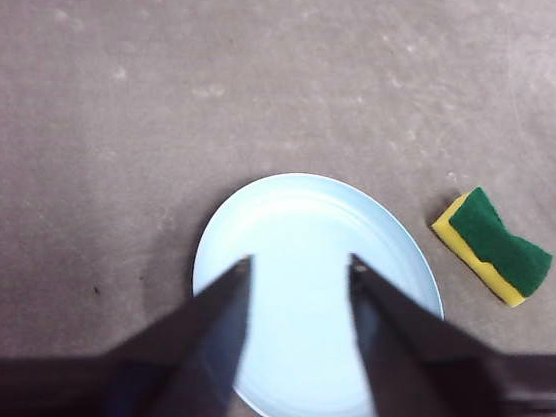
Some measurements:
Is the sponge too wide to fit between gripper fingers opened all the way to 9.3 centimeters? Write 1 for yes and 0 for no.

0

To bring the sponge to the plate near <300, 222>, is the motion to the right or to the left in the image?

left

